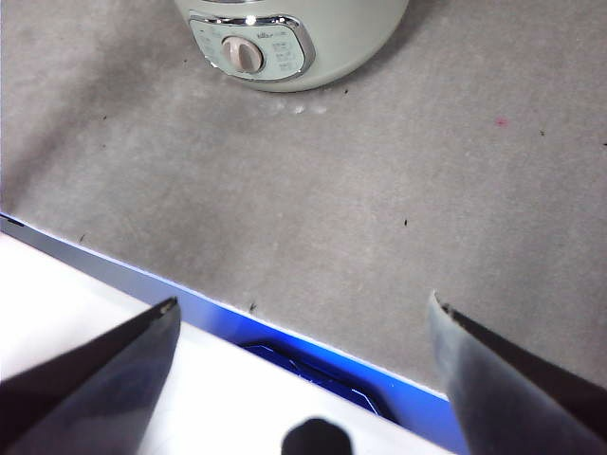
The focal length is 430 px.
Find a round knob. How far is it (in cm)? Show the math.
Pixel: (243, 54)
Edges: (229, 37), (257, 71)
Apparent size = √((257 − 229)² + (71 − 37)²) = 44 px
True size ≈ 3.8 cm
Depth = focal length × true size ÷ apparent size = 430 × 3.8 ÷ 44 = 37.1 cm
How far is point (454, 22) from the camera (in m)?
0.454
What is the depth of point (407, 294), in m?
0.366
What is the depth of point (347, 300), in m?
0.375
